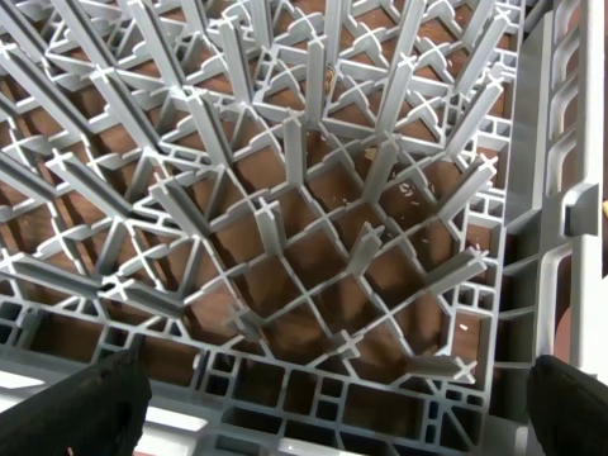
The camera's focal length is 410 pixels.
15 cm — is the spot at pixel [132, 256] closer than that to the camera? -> No.
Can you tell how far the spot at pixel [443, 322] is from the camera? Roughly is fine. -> ~27 cm.
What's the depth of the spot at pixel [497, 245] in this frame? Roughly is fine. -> ~28 cm.
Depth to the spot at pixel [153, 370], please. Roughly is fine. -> ~26 cm.
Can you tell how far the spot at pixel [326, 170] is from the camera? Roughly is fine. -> ~30 cm.
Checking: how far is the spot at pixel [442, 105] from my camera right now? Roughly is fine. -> ~31 cm.
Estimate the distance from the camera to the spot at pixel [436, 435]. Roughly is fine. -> ~24 cm.
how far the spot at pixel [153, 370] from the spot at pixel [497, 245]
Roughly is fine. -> ~24 cm.
